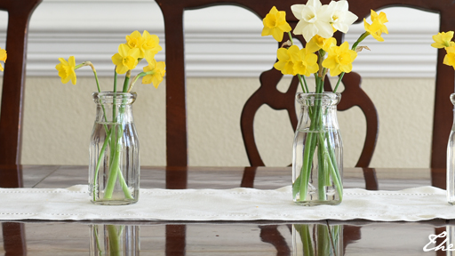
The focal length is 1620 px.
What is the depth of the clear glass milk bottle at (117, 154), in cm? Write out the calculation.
Edges: (114, 92), (113, 204)
Physical span ≈ 17.9 cm
Span in the image = √((114 - 113)² + (204 - 92)²) = 112 px
Distance = focal length × physical span / span in the image = 1620 × 17.9 / 112 = 258.9 cm
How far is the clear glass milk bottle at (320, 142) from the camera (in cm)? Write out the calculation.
Edges: (317, 92), (317, 204)
Physical span ≈ 17.7 cm
Span in the image = 204 - 92 = 112 px
Distance = focal length × physical span / span in the image = 1620 × 17.7 / 112 = 256.0 cm
